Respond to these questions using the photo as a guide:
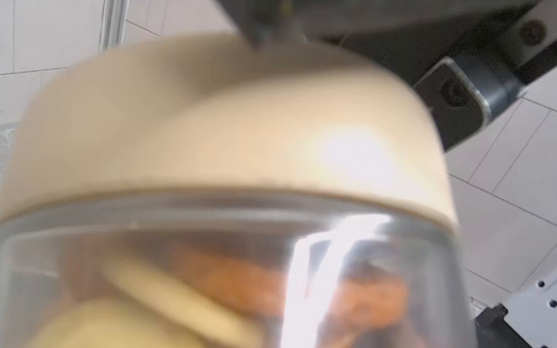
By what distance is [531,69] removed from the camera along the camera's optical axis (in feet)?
0.462

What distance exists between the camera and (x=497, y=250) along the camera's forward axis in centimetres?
70.2

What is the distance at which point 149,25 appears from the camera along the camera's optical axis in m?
0.791

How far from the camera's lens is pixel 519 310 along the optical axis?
395 mm

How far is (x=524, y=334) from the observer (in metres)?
0.387

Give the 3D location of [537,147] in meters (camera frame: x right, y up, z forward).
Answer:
(0.362, 0.031, 0.651)

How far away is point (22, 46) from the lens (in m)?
0.637

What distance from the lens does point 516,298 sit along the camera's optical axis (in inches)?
15.76

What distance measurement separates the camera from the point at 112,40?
2.634 ft

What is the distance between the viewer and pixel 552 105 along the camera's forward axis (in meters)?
0.632
